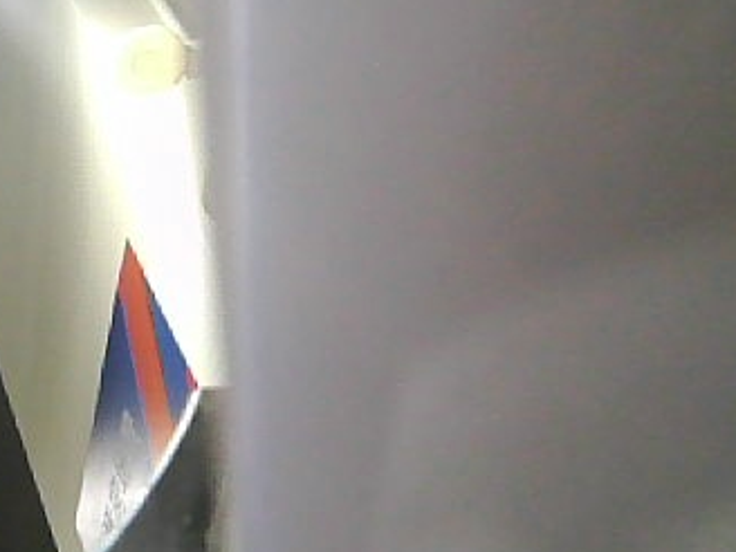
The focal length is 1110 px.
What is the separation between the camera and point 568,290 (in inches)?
2.87

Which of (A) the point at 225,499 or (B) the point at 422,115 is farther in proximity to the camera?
(A) the point at 225,499

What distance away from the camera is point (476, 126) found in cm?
6.6

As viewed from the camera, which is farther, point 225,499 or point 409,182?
point 225,499

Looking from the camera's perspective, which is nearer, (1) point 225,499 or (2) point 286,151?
(2) point 286,151

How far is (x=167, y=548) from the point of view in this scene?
0.276ft

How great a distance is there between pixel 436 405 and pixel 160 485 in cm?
3.0

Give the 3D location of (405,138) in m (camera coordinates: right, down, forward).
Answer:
(0.002, -0.008, 0.064)

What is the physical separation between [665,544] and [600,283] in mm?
20

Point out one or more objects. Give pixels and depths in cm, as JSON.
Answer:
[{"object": "paper", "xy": [591, 250], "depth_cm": 7.3}]

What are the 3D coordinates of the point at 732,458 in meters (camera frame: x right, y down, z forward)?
(0.025, 0.013, 0.083)

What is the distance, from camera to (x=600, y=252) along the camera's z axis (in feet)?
0.240

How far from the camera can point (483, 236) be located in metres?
0.069

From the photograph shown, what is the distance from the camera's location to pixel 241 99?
59 millimetres

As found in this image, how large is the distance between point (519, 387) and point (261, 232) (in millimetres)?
21

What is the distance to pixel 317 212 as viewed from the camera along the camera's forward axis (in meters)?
0.064

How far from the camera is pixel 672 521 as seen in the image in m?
0.080

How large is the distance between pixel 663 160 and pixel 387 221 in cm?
2.0
